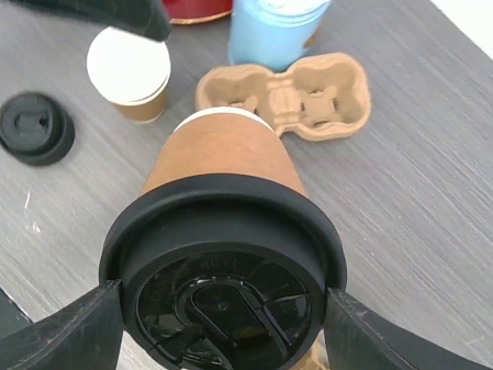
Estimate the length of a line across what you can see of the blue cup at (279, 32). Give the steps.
True span ≈ 9.6 cm
Endpoints: (231, 21), (310, 40)
Apparent span = √((310 - 231)² + (40 - 21)²) = 81 px
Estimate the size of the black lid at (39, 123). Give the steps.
True span ≈ 8.5 cm
Endpoints: (9, 154), (58, 105)
Apparent span = √((58 - 9)² + (154 - 105)²) = 69 px
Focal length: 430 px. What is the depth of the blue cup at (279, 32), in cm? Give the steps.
Depth = focal length · true span / apparent span = 430 · 9.6 / 81 = 51.0 cm
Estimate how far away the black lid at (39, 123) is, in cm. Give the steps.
Depth = focal length · true span / apparent span = 430 · 8.5 / 69 = 53.0 cm
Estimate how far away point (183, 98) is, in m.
0.577
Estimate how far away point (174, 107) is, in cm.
57.5
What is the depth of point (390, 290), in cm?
56.7
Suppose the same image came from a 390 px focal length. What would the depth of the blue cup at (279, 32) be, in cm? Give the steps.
Depth = focal length · true span / apparent span = 390 · 9.6 / 81 = 46.2 cm
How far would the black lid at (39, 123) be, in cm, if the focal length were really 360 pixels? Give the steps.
Depth = focal length · true span / apparent span = 360 · 8.5 / 69 = 44.3 cm
